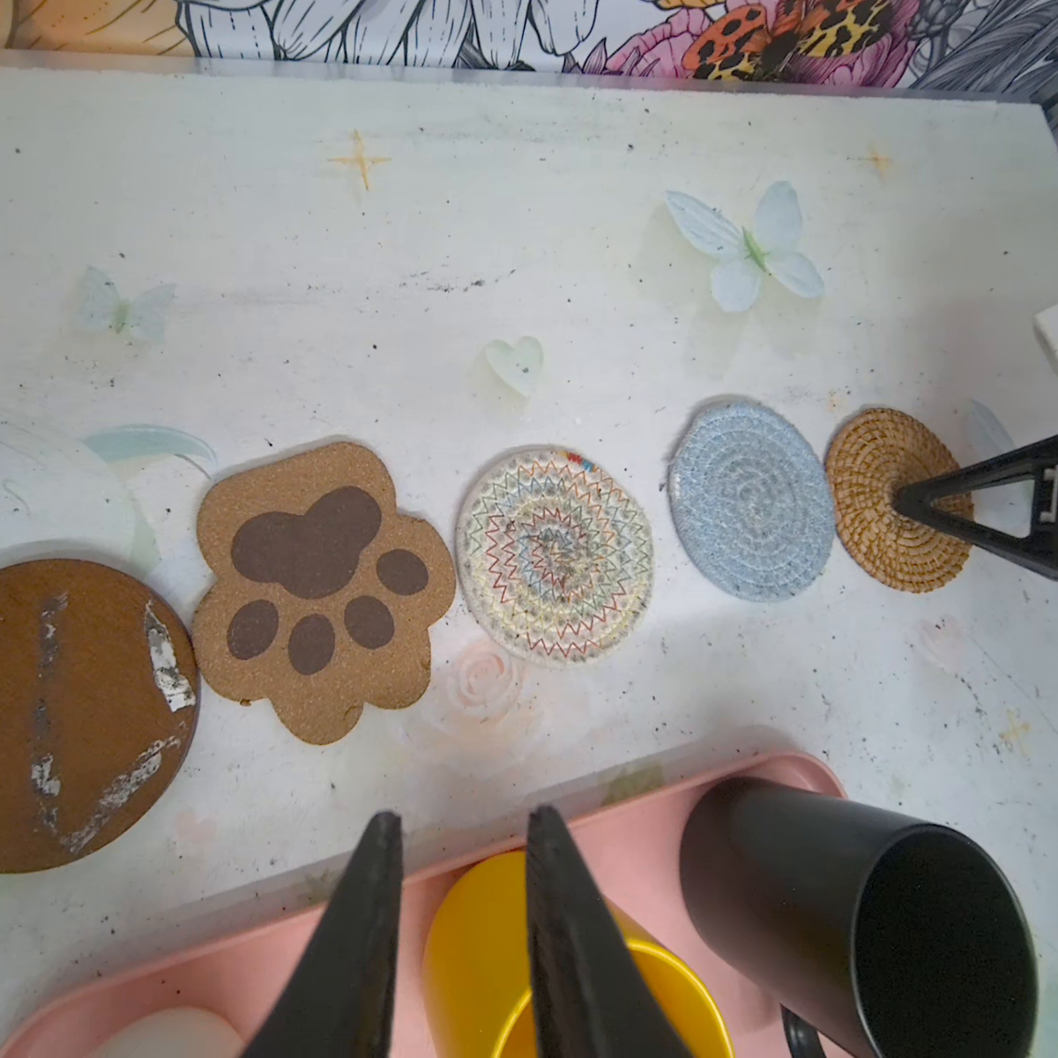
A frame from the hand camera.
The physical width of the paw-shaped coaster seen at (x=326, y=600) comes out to 4.6 in.
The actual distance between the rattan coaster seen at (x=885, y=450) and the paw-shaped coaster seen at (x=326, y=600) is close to 13.7 in.
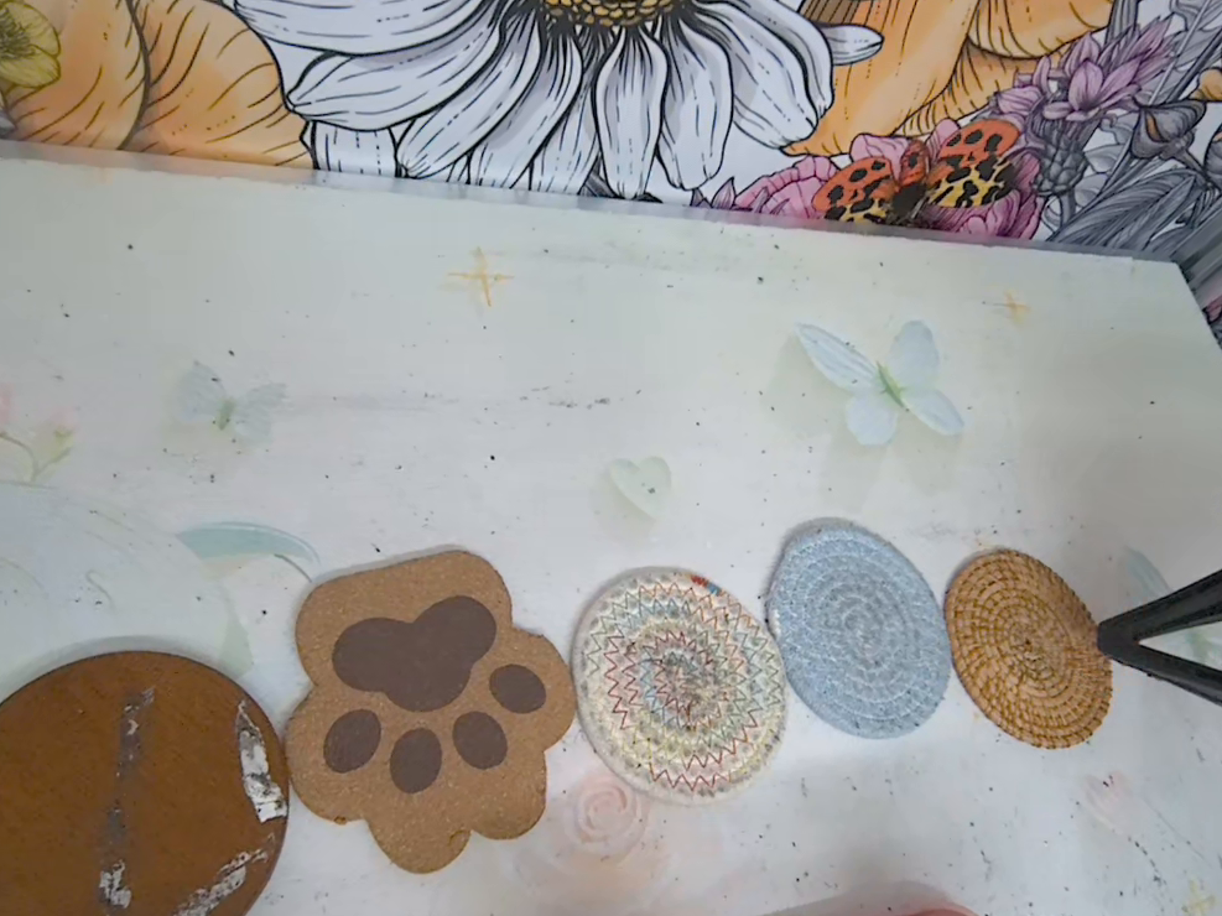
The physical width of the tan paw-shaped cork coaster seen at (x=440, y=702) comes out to 4.5 in.
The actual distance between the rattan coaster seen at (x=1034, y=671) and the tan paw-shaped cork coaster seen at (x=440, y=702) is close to 12.7 in.
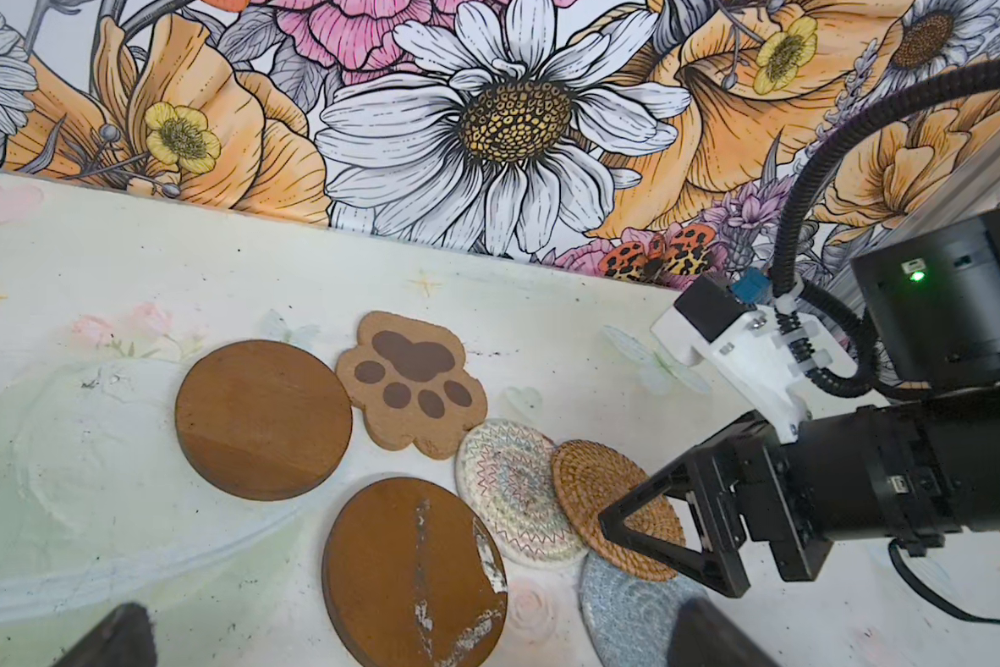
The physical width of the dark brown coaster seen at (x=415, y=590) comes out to 4.3 in.
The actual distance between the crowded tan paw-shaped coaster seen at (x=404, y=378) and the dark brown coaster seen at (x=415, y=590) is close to 5.9 in.
